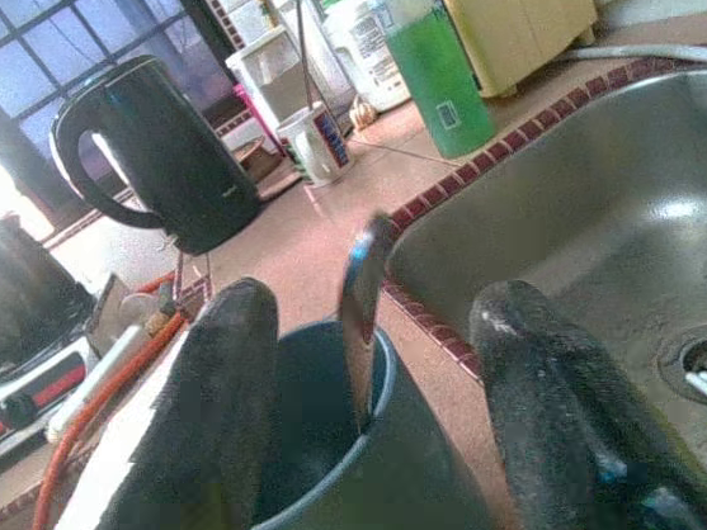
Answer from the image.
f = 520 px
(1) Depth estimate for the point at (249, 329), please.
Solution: approx. 8.4 cm
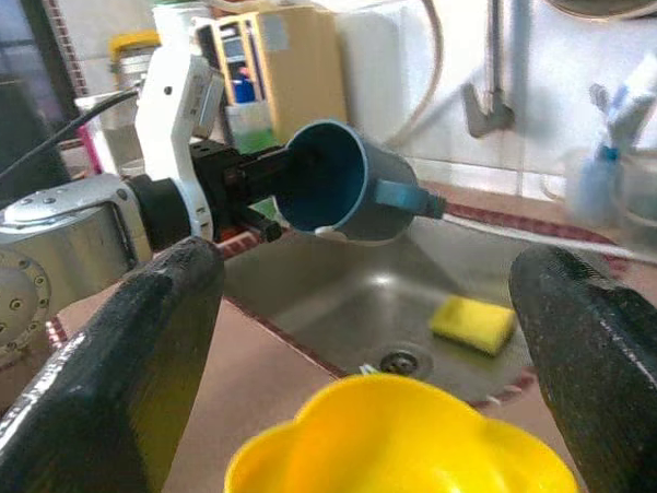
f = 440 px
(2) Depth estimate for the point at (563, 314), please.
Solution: approx. 7.7 cm
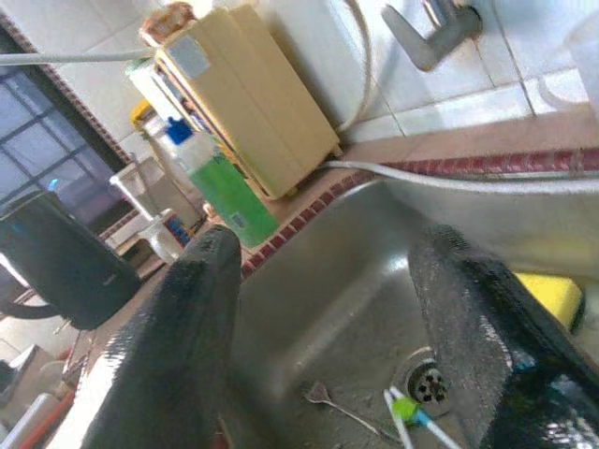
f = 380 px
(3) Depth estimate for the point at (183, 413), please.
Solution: approx. 6.2 cm
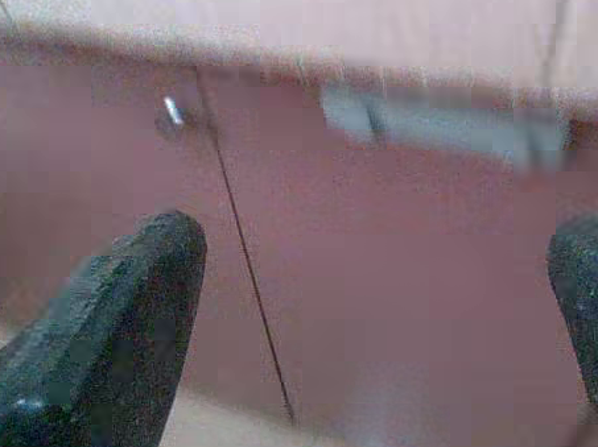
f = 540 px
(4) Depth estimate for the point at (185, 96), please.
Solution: approx. 38.0 cm
